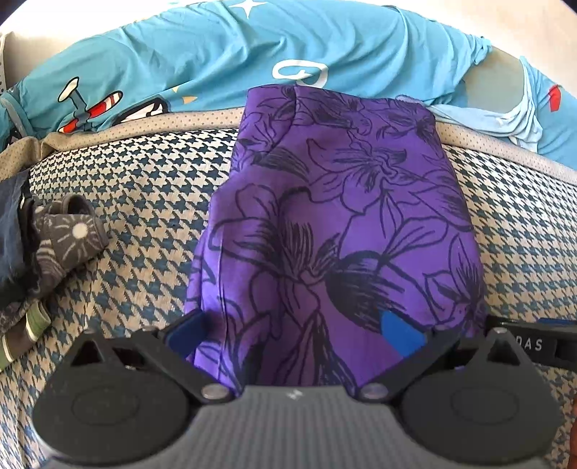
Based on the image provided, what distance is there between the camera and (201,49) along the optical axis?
0.903 feet

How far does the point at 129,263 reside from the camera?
8.31 inches

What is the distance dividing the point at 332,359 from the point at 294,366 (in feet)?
0.077

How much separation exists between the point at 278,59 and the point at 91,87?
31.5 cm

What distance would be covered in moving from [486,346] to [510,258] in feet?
0.761

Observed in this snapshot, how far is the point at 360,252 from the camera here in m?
0.176

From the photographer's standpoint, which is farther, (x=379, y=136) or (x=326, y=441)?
(x=379, y=136)

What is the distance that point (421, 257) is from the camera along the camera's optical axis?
17.3 centimetres

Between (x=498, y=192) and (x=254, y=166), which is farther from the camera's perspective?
(x=498, y=192)

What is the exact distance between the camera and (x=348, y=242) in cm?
17.8

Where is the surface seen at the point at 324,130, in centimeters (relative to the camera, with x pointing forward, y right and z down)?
(23.3, 2.7, -11.0)

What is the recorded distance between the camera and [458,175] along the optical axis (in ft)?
0.913

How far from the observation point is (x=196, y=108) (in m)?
0.311

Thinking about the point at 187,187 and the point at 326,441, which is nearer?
the point at 326,441

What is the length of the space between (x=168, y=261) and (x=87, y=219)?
9.4 centimetres

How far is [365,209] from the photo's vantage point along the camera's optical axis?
18.9 centimetres

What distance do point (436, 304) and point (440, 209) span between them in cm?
7.6

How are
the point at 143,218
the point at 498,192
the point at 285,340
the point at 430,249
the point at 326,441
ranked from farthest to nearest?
the point at 498,192, the point at 143,218, the point at 430,249, the point at 285,340, the point at 326,441

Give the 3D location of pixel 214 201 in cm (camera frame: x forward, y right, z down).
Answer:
(16.1, -5.0, -2.9)

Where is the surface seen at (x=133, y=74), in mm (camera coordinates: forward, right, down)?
(284, -240, -260)

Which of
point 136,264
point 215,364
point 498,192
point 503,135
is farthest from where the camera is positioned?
point 503,135

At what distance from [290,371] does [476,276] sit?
14.8cm

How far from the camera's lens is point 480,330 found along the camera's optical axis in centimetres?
16.0
